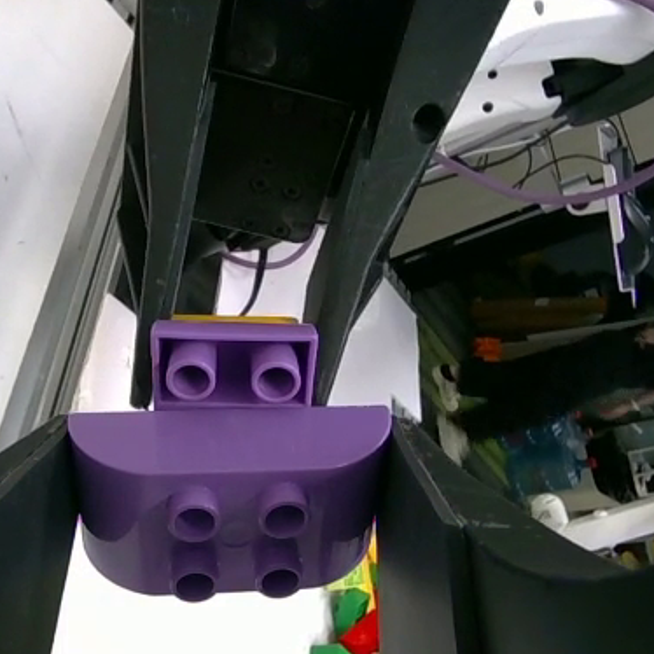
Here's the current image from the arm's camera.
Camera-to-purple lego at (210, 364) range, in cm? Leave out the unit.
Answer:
12.7
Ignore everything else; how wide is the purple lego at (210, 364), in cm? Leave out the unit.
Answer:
1.7
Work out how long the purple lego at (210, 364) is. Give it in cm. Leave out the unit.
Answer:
3.1
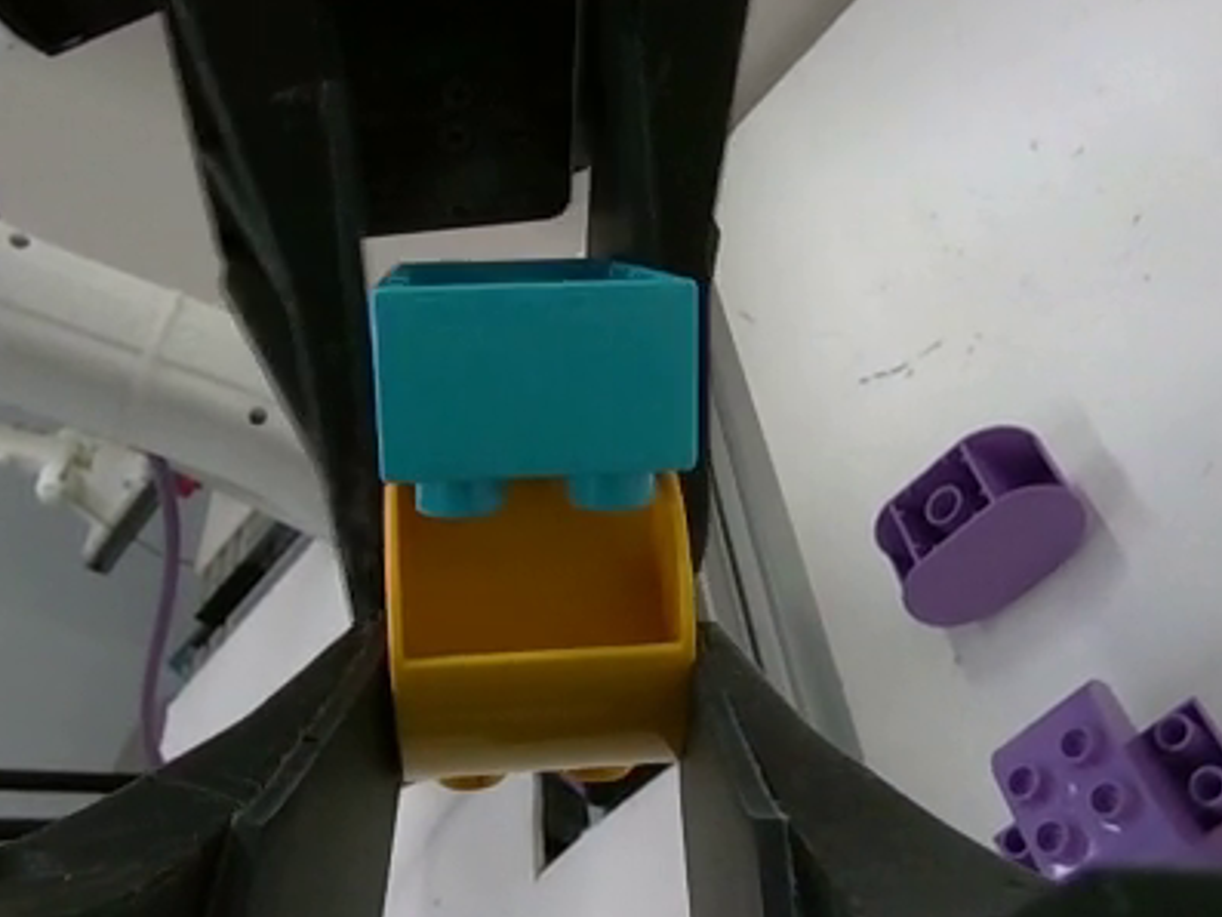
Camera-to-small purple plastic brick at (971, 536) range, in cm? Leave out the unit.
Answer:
36.5
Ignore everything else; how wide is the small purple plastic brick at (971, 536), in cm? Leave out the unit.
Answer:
6.1
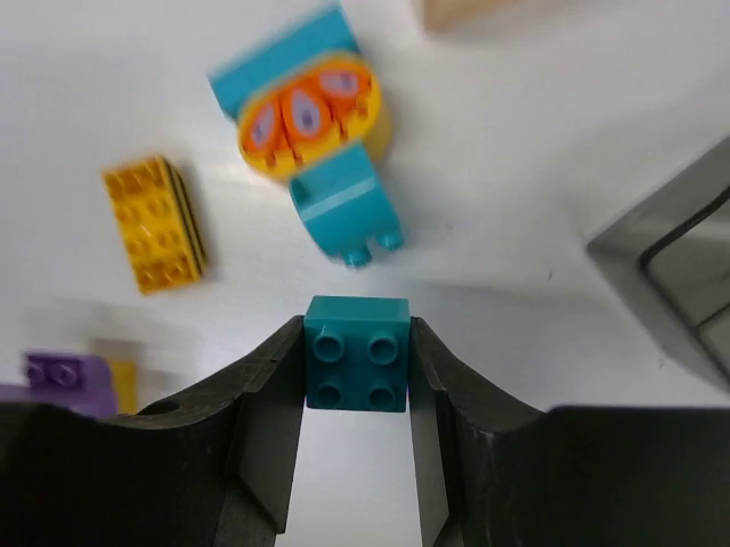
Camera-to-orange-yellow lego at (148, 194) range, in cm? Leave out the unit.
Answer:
21.1
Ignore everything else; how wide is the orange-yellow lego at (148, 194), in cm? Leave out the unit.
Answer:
3.4
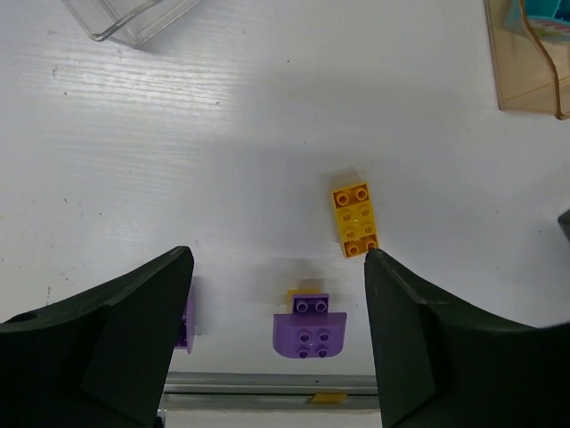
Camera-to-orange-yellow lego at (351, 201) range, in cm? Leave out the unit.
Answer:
29.3
